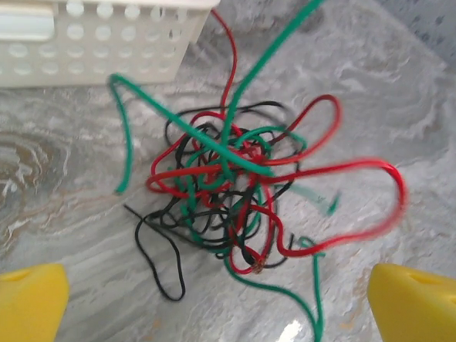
Operator: Is the white basket at (x=33, y=33) within a radius of 8.4 cm around the gripper fingertips? Answer yes or no.
Robot: no
